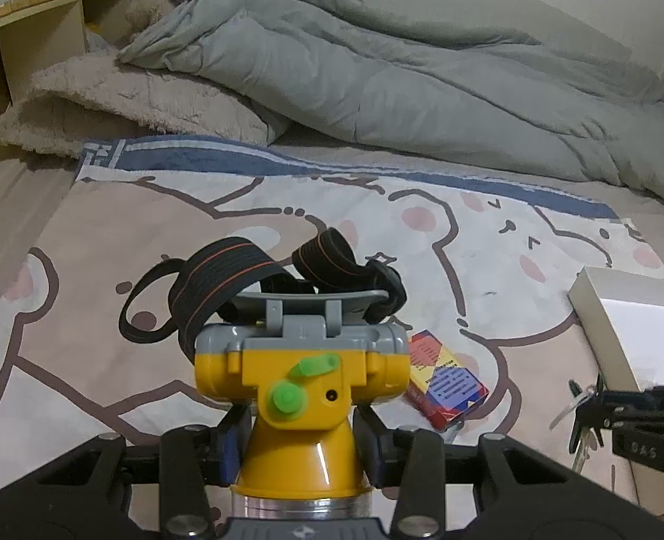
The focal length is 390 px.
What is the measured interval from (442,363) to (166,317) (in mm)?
262

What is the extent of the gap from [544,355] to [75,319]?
0.485 meters

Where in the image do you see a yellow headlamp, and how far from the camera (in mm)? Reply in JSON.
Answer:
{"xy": [304, 383], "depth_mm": 103}

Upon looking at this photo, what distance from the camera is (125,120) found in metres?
0.512

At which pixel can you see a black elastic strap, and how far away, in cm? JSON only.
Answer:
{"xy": [230, 278], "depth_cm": 11.7}

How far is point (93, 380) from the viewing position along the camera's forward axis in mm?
274

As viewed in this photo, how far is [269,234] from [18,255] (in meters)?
0.327

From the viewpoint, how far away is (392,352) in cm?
12.3

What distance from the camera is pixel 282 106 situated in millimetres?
622

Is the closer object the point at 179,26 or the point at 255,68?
the point at 179,26

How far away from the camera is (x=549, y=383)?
13.93 inches

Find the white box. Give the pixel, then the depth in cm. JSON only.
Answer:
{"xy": [619, 293], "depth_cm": 46.2}

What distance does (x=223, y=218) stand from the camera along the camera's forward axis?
1.553 feet

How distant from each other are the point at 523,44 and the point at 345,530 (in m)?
1.281

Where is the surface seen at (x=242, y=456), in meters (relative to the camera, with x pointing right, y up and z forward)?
(-0.026, -0.055, 0.105)

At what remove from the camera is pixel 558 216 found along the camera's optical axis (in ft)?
1.954

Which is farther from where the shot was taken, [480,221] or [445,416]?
[480,221]

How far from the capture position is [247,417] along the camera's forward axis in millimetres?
117

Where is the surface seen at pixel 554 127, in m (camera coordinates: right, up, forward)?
(0.491, 0.327, 0.729)

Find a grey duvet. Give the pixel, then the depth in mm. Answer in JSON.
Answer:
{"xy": [409, 72], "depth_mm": 715}

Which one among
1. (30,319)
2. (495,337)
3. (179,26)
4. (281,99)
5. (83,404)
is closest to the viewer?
(83,404)
